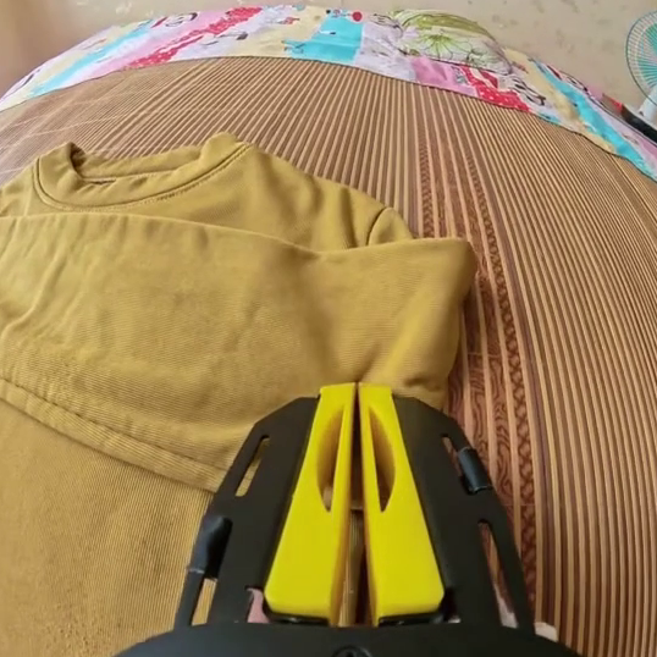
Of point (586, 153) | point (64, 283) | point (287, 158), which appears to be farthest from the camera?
point (586, 153)

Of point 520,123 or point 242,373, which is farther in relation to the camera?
point 520,123

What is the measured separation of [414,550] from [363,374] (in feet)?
0.348

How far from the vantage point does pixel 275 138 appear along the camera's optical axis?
315 mm

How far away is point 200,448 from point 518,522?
6.06 inches

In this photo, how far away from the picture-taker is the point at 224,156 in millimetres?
251

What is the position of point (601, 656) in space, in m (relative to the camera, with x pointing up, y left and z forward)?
(-0.162, -0.144, 0.085)

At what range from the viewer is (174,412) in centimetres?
14.4

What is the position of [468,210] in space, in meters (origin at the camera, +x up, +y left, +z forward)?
(0.104, -0.115, 0.273)

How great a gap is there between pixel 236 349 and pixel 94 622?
0.144 m

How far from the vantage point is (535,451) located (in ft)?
0.509

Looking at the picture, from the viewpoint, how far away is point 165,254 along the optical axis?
19.5 centimetres

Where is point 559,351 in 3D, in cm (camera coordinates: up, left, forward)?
(-0.9, -15.1, 19.5)

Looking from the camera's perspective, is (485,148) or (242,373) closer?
(242,373)

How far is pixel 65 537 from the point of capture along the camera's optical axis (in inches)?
4.39

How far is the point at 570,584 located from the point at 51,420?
27.7 cm

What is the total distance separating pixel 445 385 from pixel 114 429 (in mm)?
159

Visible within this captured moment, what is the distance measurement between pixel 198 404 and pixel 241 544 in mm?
94

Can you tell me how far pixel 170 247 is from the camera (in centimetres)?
19.8

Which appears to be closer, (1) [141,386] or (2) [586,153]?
(1) [141,386]

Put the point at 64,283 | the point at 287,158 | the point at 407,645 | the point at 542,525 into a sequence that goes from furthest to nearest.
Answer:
the point at 287,158
the point at 64,283
the point at 542,525
the point at 407,645

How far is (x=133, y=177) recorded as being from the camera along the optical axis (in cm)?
25.1

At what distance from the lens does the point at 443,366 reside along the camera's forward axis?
0.159m
